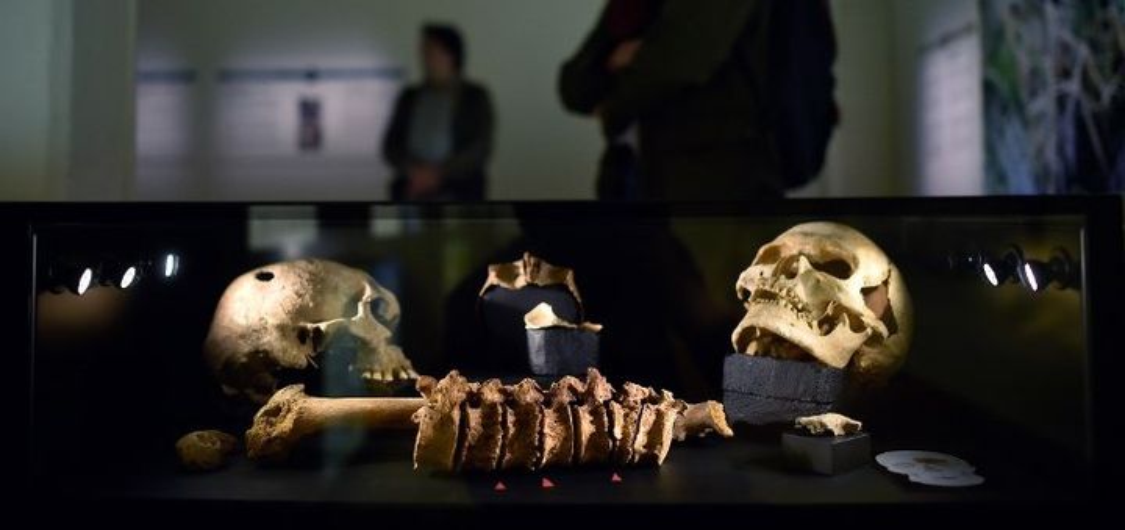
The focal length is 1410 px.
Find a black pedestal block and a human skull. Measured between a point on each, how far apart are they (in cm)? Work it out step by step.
Black pedestal block: pixel (777, 388), depth ≈ 129.4 cm
Human skull: pixel (302, 325), depth ≈ 135.5 cm
Gap in the image plane ≈ 45.0 cm
Depth gap = 135.5 - 129.4 = 6.1 cm
Straight-line distance = √(gap in the image plane² + depth gap²) = √(45.0² + 6.1²) = 45.4 cm
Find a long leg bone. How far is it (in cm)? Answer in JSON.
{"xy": [499, 421], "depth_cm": 118.9}
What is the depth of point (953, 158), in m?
1.565
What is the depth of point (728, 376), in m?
1.311
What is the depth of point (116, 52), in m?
1.565
